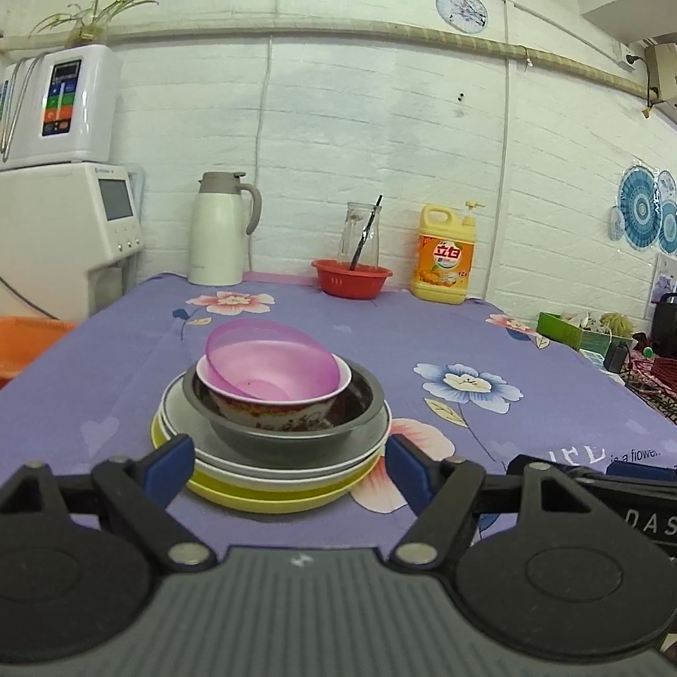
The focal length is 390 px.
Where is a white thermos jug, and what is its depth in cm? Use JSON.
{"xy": [220, 229], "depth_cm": 80.1}
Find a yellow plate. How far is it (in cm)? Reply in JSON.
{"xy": [272, 495], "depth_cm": 22.1}
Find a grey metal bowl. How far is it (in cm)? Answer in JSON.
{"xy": [293, 438], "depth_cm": 21.9}
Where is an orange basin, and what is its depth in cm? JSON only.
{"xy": [1, 349], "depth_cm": 69.2}
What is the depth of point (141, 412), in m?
0.325
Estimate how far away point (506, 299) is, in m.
1.045
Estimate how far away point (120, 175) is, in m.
0.781
